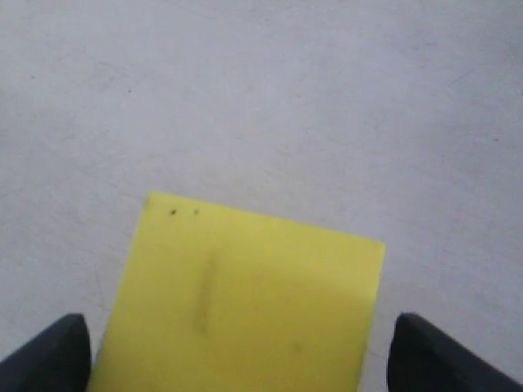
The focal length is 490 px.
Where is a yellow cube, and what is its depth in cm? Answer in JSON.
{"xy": [227, 374], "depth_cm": 10.9}
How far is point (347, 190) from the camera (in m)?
0.178
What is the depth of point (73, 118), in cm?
19.0
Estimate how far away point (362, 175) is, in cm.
17.8
